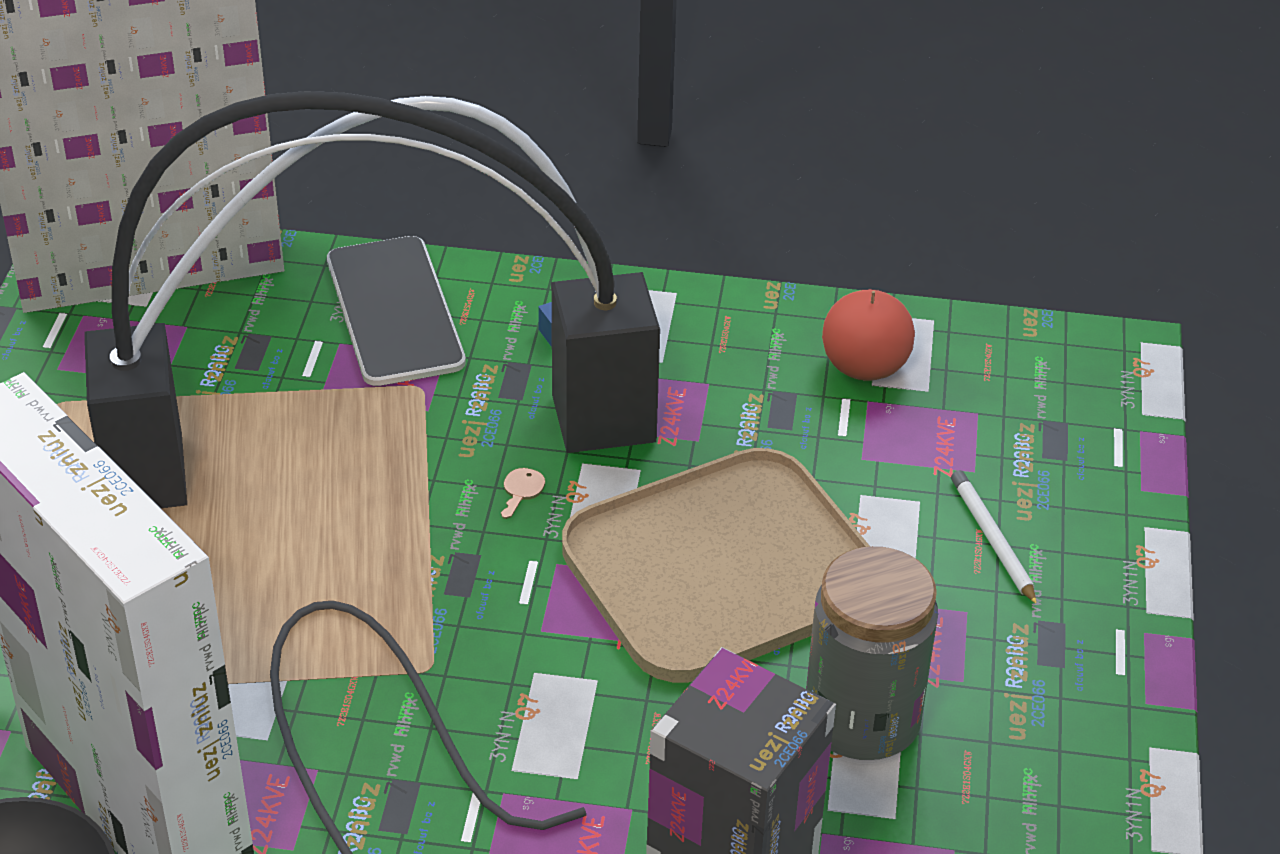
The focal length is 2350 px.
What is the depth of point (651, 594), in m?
1.564
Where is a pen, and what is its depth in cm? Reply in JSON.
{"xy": [994, 535], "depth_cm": 160.1}
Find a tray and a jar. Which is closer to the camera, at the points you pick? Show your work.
Tray: at (709, 560), depth ≈ 158.8 cm
Jar: at (873, 649), depth ≈ 139.3 cm
Compare the depths: 139.3 < 158.8
Closer: jar
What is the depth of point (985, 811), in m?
1.441
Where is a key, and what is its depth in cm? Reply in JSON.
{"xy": [521, 488], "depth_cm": 163.5}
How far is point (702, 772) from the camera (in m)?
1.211
